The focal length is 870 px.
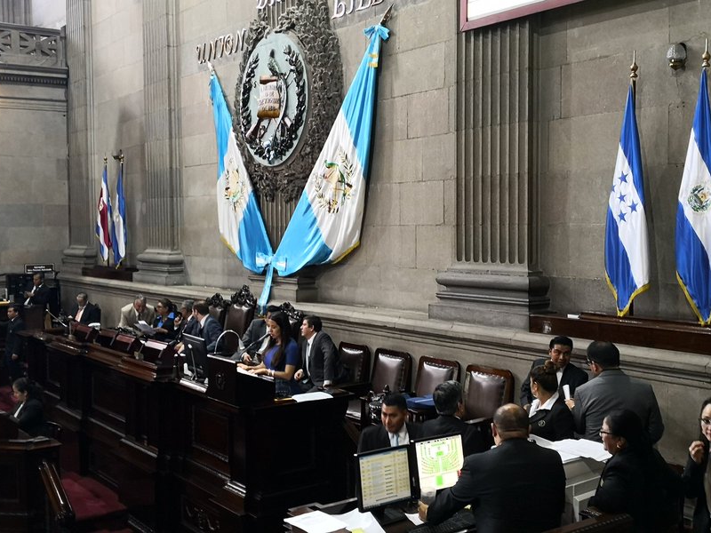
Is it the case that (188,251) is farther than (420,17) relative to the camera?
Yes

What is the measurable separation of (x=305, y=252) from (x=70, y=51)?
8.77 meters

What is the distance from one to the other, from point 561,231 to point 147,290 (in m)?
7.41

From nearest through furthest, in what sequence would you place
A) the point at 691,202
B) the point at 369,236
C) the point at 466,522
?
the point at 466,522 < the point at 691,202 < the point at 369,236

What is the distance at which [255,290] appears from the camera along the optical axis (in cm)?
1085

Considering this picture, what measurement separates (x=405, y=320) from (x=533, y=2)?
3016 mm

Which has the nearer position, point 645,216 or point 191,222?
point 645,216

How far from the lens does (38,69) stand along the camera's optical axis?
52.0 ft

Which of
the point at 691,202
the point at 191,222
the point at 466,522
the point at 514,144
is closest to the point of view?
the point at 466,522

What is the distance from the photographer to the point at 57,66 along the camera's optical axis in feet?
53.1

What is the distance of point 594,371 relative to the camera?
5.37 m

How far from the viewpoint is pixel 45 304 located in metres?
14.0

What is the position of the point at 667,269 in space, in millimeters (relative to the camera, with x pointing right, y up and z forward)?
(2254, -23, 6317)

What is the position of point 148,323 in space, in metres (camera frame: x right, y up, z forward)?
(-2.77, -0.77, 11.55)

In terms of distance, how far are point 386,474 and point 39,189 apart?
1344cm

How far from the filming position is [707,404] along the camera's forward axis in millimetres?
4087

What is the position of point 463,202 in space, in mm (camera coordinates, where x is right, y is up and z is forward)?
(966, 577, 7795)

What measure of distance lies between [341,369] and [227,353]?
1344 millimetres

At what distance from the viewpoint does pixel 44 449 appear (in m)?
6.27

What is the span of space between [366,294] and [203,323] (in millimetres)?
1858

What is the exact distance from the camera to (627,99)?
6405mm

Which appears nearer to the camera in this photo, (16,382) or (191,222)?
(16,382)

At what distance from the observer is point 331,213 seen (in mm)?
9528
